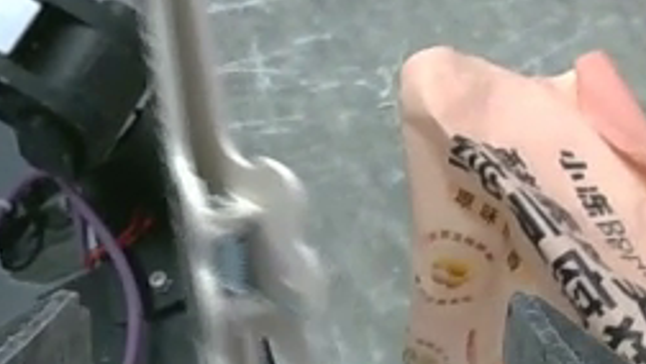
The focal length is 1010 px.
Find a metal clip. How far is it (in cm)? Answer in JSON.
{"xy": [239, 208], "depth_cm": 18.6}
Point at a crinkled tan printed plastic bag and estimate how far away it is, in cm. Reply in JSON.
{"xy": [552, 196], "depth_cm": 39.2}
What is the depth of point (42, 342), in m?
0.12
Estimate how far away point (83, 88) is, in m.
0.52
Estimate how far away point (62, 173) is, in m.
0.55
